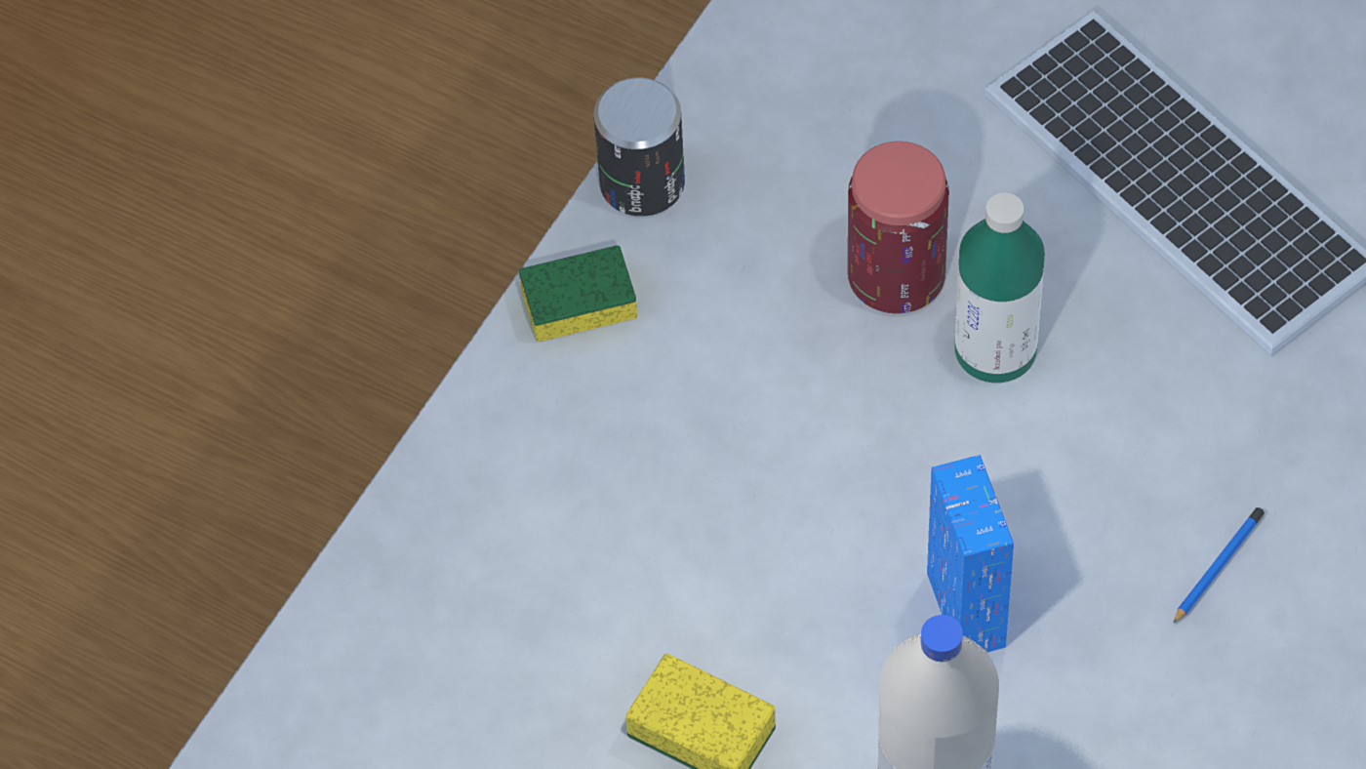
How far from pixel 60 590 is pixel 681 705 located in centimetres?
109.3

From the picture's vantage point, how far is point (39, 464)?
4130 mm

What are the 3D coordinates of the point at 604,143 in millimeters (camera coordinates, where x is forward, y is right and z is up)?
(3375, -66, 203)

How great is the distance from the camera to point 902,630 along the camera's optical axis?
3.228m

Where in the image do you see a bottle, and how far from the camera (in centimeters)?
(999, 293), 323.3 centimeters

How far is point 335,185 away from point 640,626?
1191mm

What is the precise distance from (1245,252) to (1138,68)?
0.684 ft

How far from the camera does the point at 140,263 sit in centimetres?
425.9

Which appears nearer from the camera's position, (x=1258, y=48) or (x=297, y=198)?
(x=1258, y=48)

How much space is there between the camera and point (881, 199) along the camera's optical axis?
3.273 meters

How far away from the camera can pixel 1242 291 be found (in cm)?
337.0

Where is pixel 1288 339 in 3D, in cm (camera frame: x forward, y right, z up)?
(335.5, 50.8, 3.8)

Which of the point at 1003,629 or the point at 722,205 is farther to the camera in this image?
the point at 722,205

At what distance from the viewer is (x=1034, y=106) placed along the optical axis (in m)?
3.481

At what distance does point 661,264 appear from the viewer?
3423mm

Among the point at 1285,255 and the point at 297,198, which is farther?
the point at 297,198

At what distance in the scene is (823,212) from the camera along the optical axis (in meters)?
3.446

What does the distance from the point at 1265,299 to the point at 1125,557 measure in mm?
272
